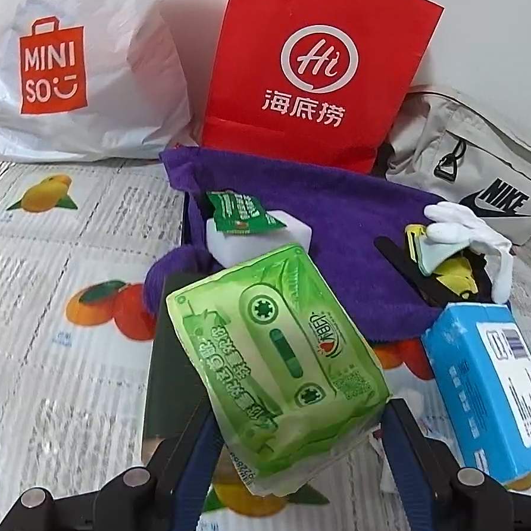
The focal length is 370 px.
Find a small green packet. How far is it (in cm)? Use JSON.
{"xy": [293, 379], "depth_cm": 11.2}
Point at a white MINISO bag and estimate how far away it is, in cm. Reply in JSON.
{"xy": [88, 81], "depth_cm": 24.9}
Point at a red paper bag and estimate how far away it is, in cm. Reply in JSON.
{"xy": [319, 52], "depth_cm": 32.6}
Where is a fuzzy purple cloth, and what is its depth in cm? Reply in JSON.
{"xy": [346, 210], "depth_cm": 42.6}
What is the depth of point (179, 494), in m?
0.074
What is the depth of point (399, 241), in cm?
41.7
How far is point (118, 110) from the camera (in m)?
0.295
